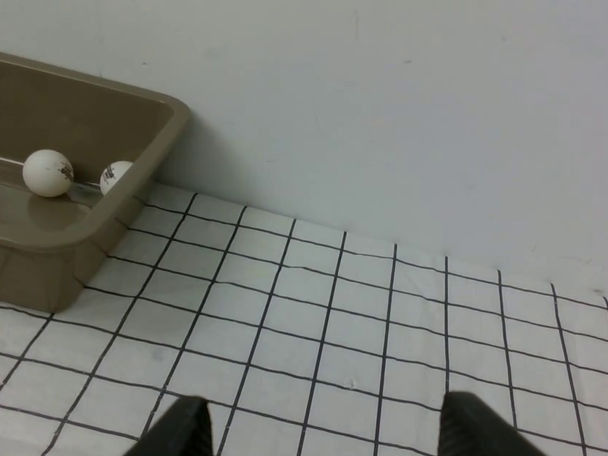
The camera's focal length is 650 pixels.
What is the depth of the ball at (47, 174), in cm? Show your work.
Real size ≈ 3.8 cm
Opposite edges: (47, 150), (47, 196)
Size in pixels = 196 - 150 = 46 px
Distance = focal length × real size / size in pixels = 650 × 3.8 / 46 = 53.7 cm
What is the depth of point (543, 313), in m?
0.560
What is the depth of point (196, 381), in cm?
44.1
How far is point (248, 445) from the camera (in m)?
0.409
